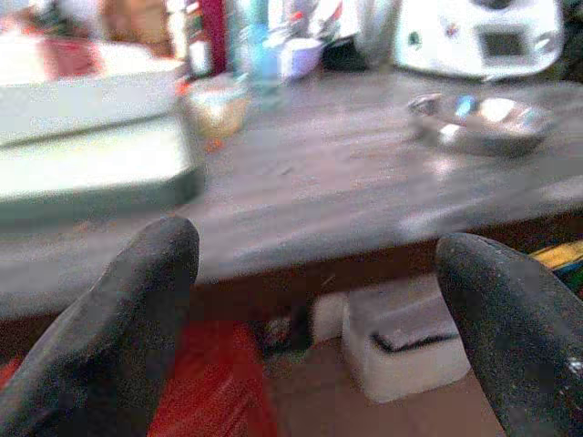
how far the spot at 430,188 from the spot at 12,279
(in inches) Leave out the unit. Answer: 11.9
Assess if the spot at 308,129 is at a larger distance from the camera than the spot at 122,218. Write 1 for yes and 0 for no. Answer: 1
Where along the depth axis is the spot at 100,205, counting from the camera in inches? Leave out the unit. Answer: 10.5
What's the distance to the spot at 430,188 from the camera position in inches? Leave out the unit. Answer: 12.4
